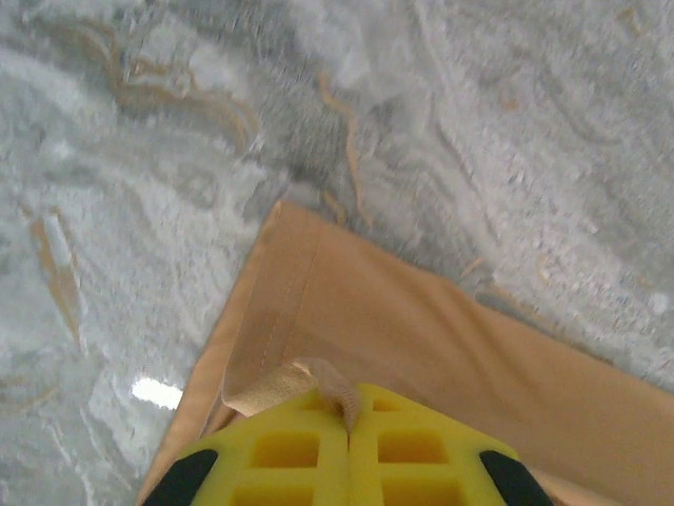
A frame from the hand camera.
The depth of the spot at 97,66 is 15.0cm.
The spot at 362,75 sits 16.2cm from the camera.
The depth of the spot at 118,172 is 15.6cm.
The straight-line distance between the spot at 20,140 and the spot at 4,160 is 0.9cm.
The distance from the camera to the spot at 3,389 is 16.2cm.
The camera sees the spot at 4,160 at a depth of 15.1cm.
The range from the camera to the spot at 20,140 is 15.0cm.
